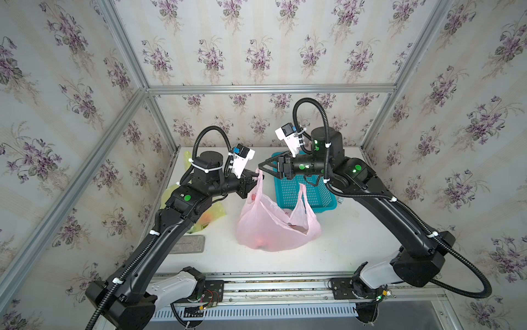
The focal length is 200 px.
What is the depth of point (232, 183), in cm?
55.4
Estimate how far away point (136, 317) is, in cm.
40.5
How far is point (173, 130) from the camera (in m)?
1.149
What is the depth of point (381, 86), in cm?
96.3
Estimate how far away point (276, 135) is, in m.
0.548
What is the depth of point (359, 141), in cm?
124.6
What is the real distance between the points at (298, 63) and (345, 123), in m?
0.454
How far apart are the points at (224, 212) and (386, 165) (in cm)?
88.4
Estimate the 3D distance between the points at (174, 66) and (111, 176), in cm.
53.1
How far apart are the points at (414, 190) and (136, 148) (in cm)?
126.3
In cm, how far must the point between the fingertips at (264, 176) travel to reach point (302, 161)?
15.9
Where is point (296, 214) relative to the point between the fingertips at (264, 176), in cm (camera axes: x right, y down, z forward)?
10.8, 12.7, 2.9
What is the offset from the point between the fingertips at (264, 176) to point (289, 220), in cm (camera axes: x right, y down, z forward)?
8.7, 14.7, 2.9
